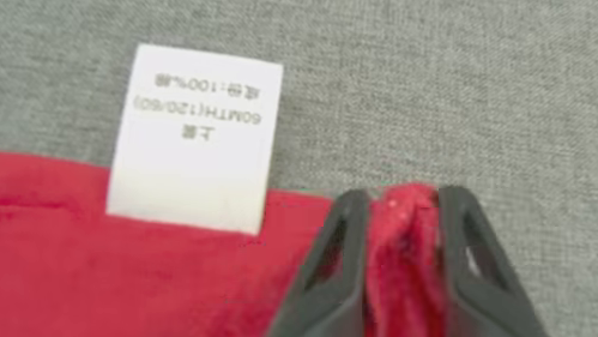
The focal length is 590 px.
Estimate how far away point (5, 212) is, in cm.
10.2
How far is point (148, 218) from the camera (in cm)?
10.4
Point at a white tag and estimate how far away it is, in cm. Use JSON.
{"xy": [203, 97], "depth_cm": 10.2}
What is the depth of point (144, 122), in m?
0.100
